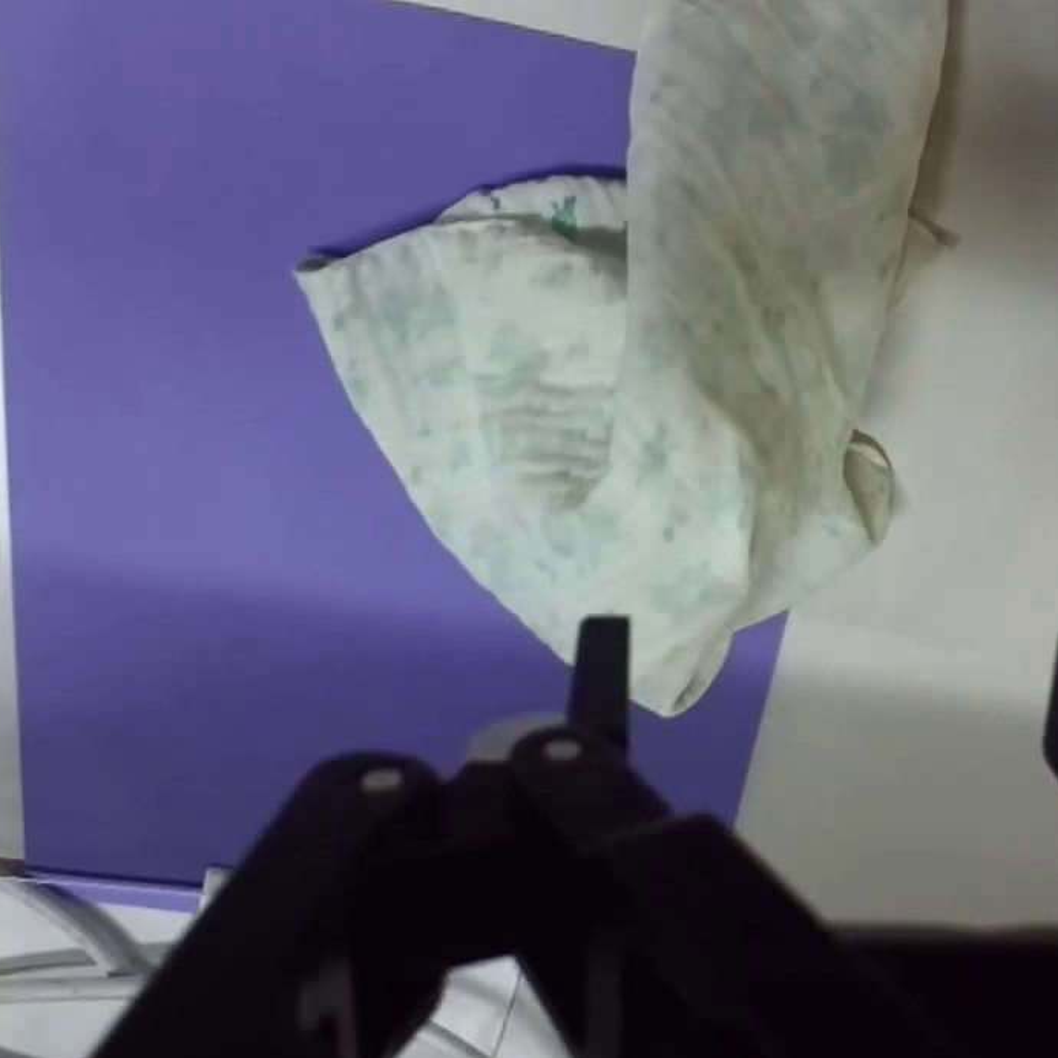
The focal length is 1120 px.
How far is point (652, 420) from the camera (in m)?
0.316
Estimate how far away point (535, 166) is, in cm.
33.6
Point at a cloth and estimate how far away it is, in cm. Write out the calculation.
Pixel: (607, 339)
Edge pixels: (434, 532), (915, 179)
Size in pixels = sqrt((915 - 434)**2 + (532 - 179)**2) = 597 px
Physical size ~ 18.1 cm
Distance from the camera = focal length * physical size / size in pixels = 1120 * 18.1 / 597 = 34.0 cm
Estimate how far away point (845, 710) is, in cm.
41.7
